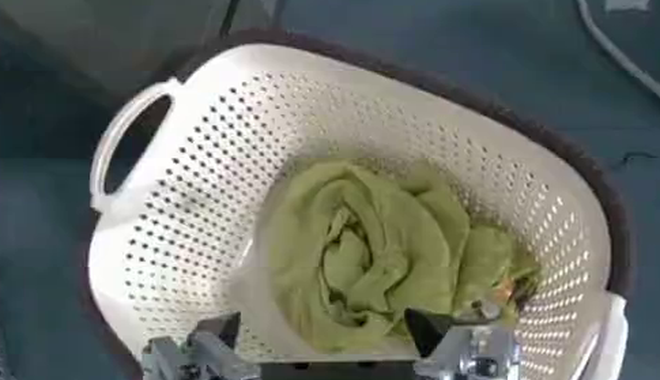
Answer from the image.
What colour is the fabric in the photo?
Light olive green
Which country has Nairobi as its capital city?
Nairobi is the capital city of Kenya.
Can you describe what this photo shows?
The photo looks down into a pale plastic basket with many small holes and a handle at each end. A crumpled piece of green fabric lies inside it, with a small patch of something multicoloured at its right edge. The tips of a gripper show at the bottom, and the surface around the basket is a dull blue-grey.
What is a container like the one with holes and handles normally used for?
It is normally used for holding and carrying laundry or other household items.
What's the depth to the green cloth located at 368,256 in cm?
53.3cm
What is the depth value of the spot at 142,278 in cm?
49.5cm
